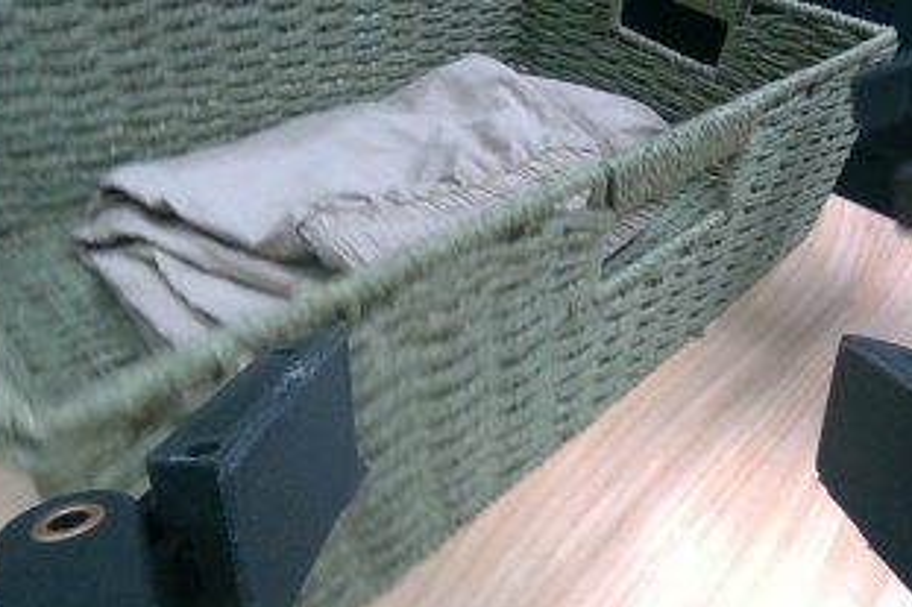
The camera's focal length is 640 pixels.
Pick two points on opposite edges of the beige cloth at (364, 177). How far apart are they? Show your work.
Physical size ≈ 29.1 cm
Endpoints: (101, 271), (601, 93)
Size in the image = √((601 - 101)² + (271 - 93)²) = 531 px
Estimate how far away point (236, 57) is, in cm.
33.0
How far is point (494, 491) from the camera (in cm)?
23.0
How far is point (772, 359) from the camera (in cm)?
30.9
